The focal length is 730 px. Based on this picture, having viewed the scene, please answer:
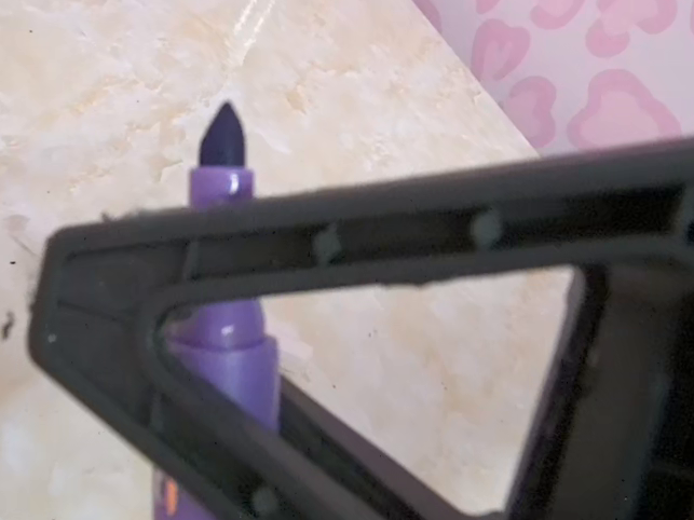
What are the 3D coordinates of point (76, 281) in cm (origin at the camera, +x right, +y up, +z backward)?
(-3.2, -0.2, -8.0)

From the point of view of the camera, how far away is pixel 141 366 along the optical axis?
0.08 meters

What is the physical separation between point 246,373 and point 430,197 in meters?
0.03

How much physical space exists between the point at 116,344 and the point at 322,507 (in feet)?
0.09

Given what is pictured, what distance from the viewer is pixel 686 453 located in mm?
71

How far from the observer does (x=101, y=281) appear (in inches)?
3.14

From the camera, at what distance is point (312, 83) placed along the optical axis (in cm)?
53.7

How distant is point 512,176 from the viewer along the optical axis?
0.07 metres

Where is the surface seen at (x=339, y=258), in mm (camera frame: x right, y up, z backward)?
(-1, 0, -75)

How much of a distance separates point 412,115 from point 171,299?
52.7 centimetres

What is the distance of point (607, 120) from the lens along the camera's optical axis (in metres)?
0.70

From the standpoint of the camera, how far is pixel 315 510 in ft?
0.25

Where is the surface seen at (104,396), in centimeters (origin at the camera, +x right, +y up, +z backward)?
(-2.8, -1.5, -7.9)

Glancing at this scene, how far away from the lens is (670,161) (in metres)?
0.06

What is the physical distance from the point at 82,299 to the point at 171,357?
12 mm

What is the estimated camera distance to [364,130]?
0.54 meters
